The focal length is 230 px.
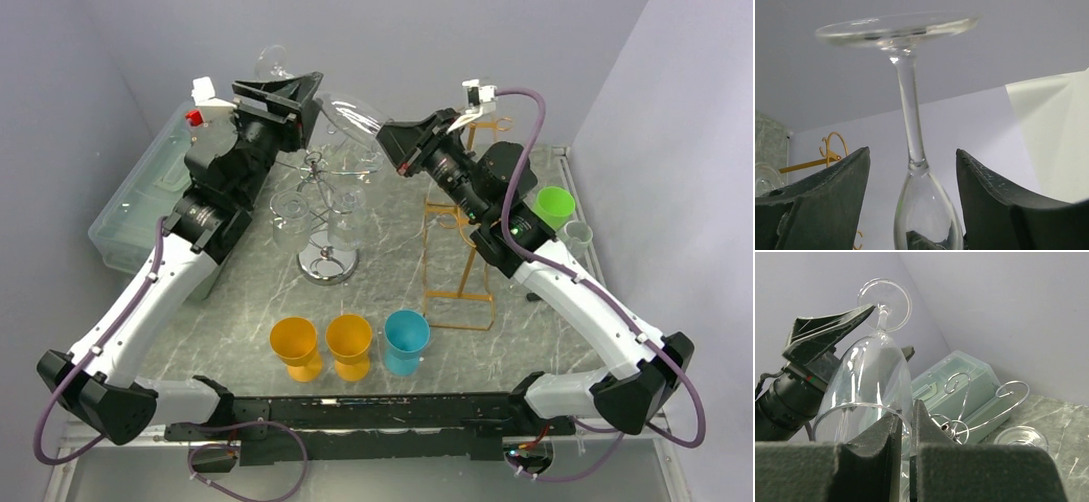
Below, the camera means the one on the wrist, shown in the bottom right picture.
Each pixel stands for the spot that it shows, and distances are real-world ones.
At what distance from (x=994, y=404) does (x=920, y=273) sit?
1.634 feet

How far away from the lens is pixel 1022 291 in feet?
1.784

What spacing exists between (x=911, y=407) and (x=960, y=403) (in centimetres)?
50.1

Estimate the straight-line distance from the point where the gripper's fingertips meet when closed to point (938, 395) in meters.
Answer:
0.466

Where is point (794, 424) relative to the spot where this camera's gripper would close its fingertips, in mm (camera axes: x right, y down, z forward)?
(-134, 35, 100)

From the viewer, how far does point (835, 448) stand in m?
0.033

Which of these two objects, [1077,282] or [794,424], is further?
[1077,282]

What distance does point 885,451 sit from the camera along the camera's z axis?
6.9cm

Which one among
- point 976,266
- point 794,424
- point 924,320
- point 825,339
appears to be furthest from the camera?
point 924,320

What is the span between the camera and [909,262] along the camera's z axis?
2.527 ft

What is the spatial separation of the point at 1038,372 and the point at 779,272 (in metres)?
0.805

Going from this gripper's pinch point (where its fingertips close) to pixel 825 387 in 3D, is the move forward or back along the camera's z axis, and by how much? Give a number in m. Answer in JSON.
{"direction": "forward", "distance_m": 0.075}

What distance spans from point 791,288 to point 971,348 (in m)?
0.610

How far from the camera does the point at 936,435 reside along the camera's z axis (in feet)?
0.283

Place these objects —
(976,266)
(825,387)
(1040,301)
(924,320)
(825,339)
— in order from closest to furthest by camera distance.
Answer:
1. (825,339)
2. (825,387)
3. (1040,301)
4. (976,266)
5. (924,320)

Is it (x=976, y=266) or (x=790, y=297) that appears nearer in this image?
(x=976, y=266)

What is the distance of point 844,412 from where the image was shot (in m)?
0.123

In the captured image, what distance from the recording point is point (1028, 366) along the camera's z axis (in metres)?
0.683

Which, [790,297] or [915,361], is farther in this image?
[915,361]

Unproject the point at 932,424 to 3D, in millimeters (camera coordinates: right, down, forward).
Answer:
(4, 21, 99)

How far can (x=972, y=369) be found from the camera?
0.635 m

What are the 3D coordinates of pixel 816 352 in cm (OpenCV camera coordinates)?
(-9.5, -2.2, 20.1)

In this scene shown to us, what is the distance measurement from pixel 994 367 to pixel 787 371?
70.2cm

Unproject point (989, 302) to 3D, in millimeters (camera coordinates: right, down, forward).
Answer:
(190, -209, 634)

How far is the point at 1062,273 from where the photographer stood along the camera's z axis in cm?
45.3

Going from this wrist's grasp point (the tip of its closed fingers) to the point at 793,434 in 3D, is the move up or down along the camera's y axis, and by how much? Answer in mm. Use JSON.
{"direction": "down", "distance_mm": 48}
